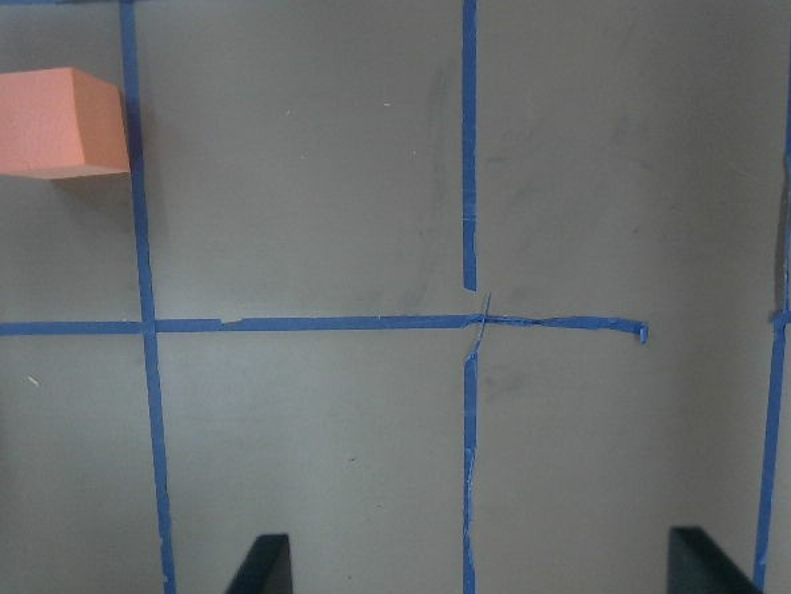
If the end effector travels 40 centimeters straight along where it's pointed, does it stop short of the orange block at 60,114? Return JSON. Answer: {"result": false}
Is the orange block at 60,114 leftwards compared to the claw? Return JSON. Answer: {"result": true}
